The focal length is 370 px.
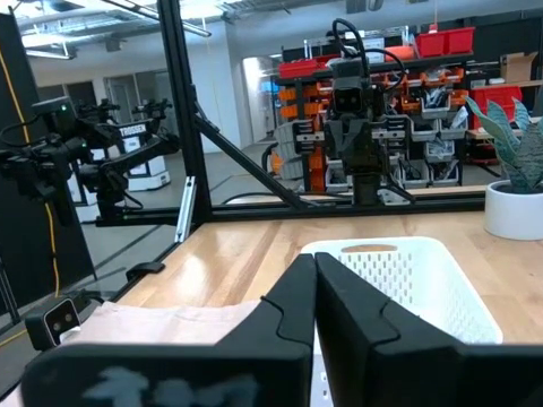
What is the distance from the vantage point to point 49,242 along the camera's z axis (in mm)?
2489

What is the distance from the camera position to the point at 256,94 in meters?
5.408

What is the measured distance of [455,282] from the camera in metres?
0.371

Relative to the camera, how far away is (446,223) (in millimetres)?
680

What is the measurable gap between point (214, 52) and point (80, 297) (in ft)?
17.359

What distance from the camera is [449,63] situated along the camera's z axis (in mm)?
2288

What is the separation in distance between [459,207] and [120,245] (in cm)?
329.4

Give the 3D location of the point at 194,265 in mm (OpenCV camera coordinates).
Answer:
(-133, 106, 629)

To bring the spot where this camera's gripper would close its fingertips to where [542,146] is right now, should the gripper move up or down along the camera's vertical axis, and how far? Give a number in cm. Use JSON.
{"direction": "up", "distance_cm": 10.5}

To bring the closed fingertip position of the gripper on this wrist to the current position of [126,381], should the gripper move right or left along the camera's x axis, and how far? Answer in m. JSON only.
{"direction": "left", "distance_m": 0.026}

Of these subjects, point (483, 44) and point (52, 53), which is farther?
point (52, 53)

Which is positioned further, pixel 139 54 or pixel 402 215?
pixel 139 54

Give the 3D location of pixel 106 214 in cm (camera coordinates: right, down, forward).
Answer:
(-40.5, 2.6, 90.4)

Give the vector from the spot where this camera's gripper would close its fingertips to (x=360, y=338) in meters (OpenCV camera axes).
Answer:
(0.003, 0.004, -0.047)

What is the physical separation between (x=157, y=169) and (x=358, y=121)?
5.290 metres

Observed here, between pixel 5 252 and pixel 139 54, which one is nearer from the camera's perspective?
pixel 5 252

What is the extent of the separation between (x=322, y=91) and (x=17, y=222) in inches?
88.87

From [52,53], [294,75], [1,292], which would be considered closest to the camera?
[1,292]

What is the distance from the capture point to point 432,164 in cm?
250.1

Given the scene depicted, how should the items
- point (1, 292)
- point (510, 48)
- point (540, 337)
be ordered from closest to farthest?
point (540, 337), point (1, 292), point (510, 48)

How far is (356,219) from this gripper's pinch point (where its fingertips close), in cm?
67.0

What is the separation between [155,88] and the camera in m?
5.049

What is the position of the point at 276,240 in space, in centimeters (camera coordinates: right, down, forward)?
(1.0, 7.1, 70.3)

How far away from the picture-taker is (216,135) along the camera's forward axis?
0.794 m

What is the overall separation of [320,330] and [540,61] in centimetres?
540.3

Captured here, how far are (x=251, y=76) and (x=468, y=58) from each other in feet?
11.759

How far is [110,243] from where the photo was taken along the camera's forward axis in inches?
139.70
